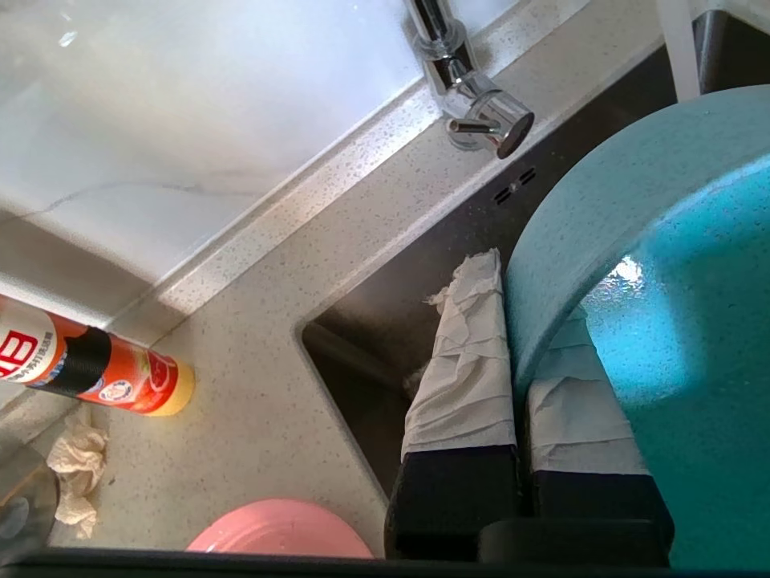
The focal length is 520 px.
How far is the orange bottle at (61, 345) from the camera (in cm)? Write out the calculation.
Physical span ≈ 5.1 cm
Edge pixels: (51, 391), (68, 320)
Span in pixels = sqrt((68 - 51)^2 + (391 - 320)^2) = 73 px
Distance = focal length * physical span / span in pixels = 520 * 5.1 / 73 = 36.3 cm
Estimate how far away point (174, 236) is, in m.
0.47
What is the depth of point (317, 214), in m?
0.52
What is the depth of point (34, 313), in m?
0.35
